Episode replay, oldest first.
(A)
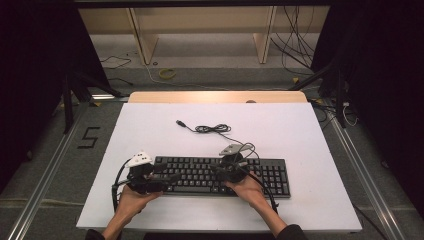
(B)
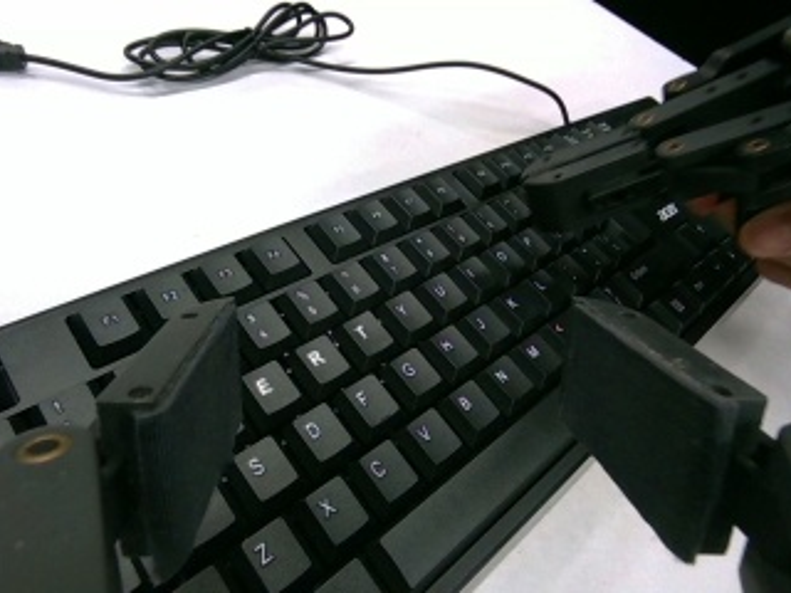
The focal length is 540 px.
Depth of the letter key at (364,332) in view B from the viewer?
6.9 inches.
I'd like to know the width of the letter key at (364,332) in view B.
0.6 inches.
